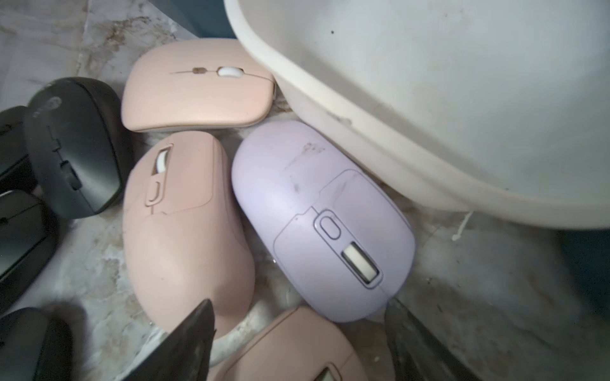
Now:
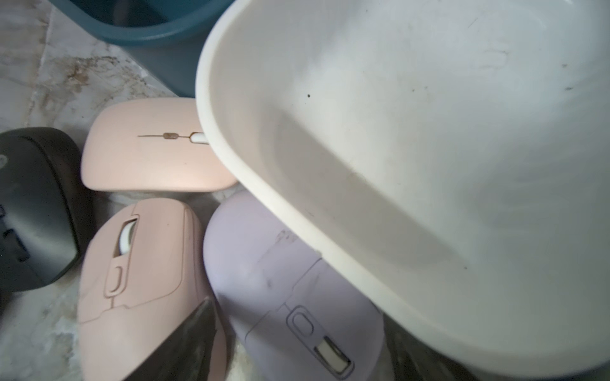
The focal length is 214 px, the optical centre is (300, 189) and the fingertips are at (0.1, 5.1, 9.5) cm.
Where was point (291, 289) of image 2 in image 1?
[318, 193]
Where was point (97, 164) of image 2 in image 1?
[134, 105]
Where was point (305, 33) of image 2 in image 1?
out of view
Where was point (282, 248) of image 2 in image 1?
[308, 158]
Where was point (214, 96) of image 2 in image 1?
[242, 2]
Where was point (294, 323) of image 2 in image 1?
[321, 225]
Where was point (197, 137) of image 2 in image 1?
[224, 71]
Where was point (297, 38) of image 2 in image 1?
out of view
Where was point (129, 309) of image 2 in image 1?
[167, 215]
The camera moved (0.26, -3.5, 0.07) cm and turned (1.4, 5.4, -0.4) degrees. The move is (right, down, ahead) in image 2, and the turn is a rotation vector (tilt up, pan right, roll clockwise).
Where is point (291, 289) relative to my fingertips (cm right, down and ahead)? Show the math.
Match in image 1: (318, 193)
Lens distortion: small
Without the rotation = (318, 193) rotated by (-1.4, -5.4, 0.4) degrees = (298, 198)
Disparity in y = 198 - 289 = -91 px
Pixels from centre = 198 - 189 = 9 px
Depth = (focal length × move down - pixels from centre × move ahead) / disparity = (214 × (-3.5) - 9 × 0.07) / (-91) = (-749 - 0.63) / (-91) = -749.63 / (-91) = 8.2 cm
Right of the camera ≈ -0.3 cm
Down from the camera ≈ 3.6 cm
From the fingertips = (right, down, depth) - fingertips = (-0.3, 3.6, 8.2) - (0.1, 5.1, 9.5) = (-0.4, -1.5, -1.3) cm
Would closing now pinch that exact spot? no
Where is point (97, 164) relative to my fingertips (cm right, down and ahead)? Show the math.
Match in image 1: (134, 105)
Lens distortion: small
Without the rotation = (134, 105) rotated by (-1.4, -5.4, 0.4) degrees = (102, 103)
Disparity in y = 103 - 164 = -61 px
Pixels from centre = 103 - 189 = -86 px
Depth = (focal length × move down - pixels from centre × move ahead) / disparity = (214 × (-3.5) - (-86) × 0.07) / (-61) = (-749 - (-6.02)) / (-61) = -742.98 / (-61) = 12.2 cm
Right of the camera = (x - centre x) × depth / focal length = (97 - 300) × 12.2 / 214 = -11.6 cm
Down from the camera = (y - centre y) × depth / focal length = (164 - 189) × 12.2 / 214 = -1.4 cm
From the fingertips = (right, down, depth) - fingertips = (-11.6, -1.4, 12.2) - (0.1, 5.1, 9.5) = (-11.7, -6.5, 2.7) cm
Would closing now pinch that exact spot? no
